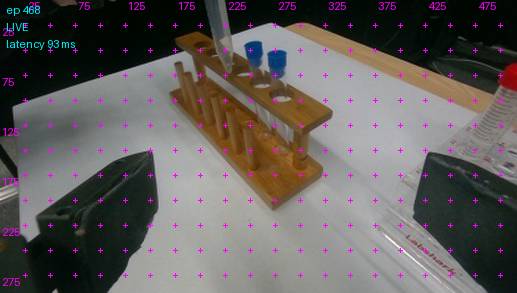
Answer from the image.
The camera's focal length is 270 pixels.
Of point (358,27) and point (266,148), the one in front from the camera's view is point (266,148).
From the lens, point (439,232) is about eight centimetres away.
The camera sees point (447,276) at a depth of nineteen centimetres.
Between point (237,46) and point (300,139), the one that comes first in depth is point (300,139).
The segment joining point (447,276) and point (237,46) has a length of forty-seven centimetres.
